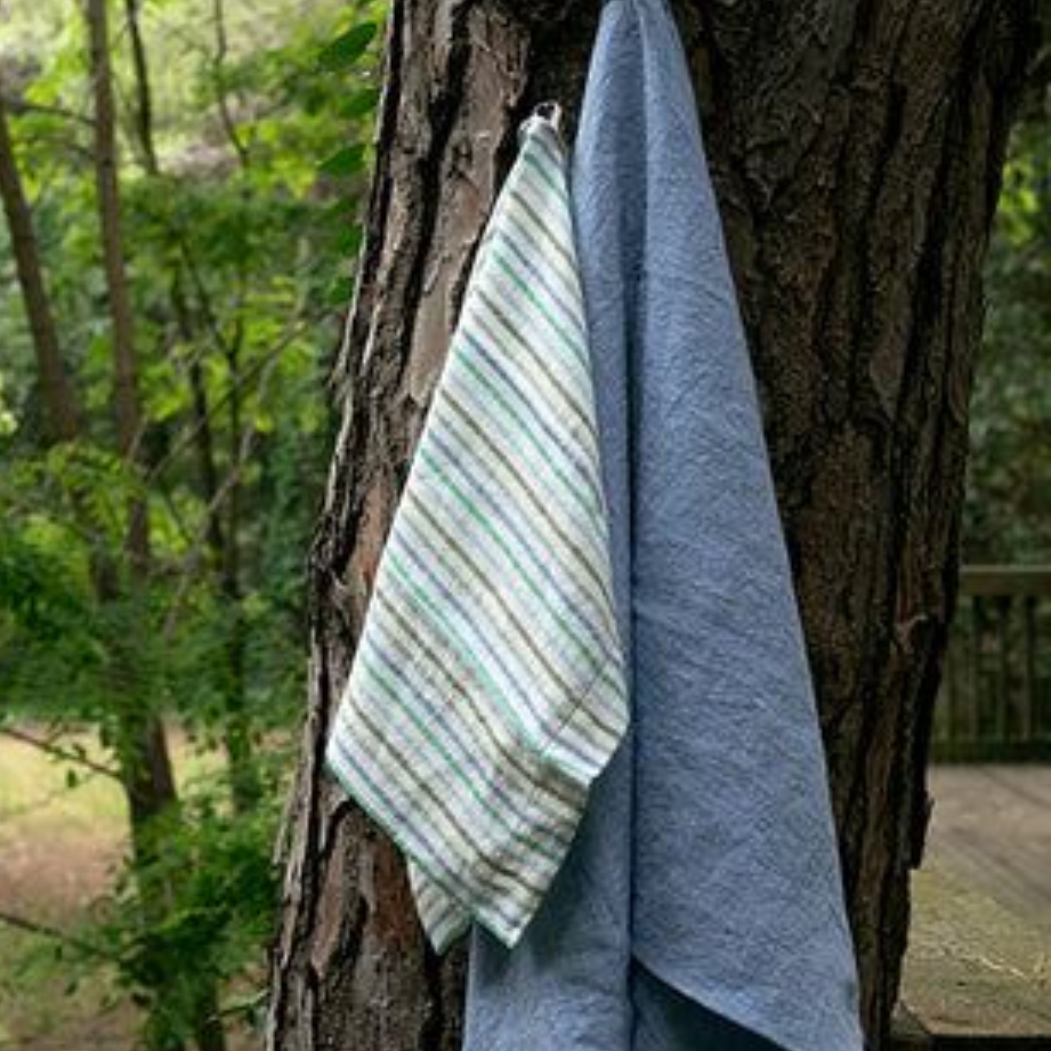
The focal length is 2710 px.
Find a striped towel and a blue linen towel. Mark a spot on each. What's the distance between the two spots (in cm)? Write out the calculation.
Striped towel: at (494, 590), depth ≈ 130.2 cm
Blue linen towel: at (672, 816), depth ≈ 127.7 cm
Difference across the image ≈ 13.5 cm
Depth difference = 130.2 − 127.7 = 2.5 cm
Total distance = √(difference across the image² + depth difference²) = √(13.5² + 2.5²) = 13.7 cm
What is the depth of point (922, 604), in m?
1.42
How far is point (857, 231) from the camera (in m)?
1.37
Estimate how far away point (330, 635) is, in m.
1.48
